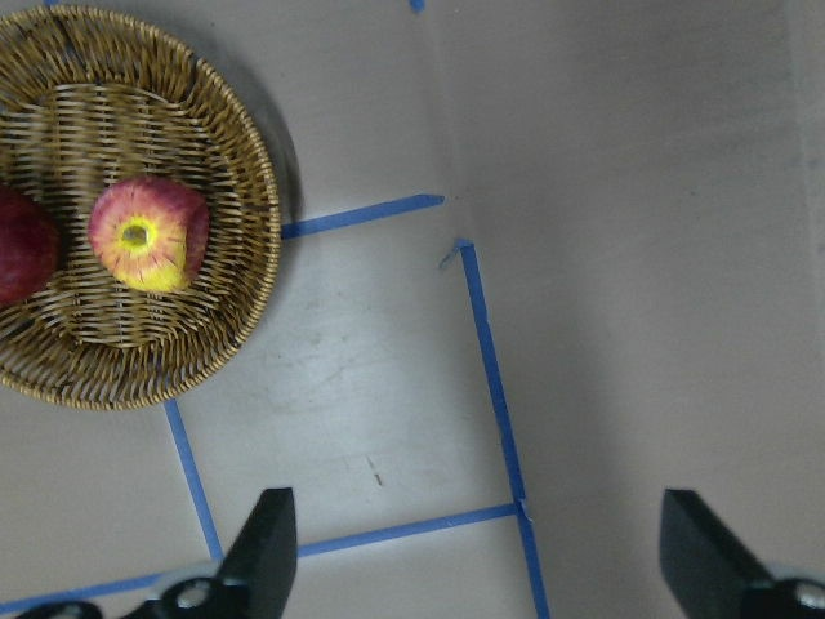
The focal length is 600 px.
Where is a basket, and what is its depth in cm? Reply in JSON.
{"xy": [110, 102], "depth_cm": 33.6}
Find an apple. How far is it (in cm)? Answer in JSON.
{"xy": [150, 219], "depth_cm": 31.6}
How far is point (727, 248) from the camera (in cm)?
36.7
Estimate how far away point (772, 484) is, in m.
0.393
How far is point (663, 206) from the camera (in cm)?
36.2
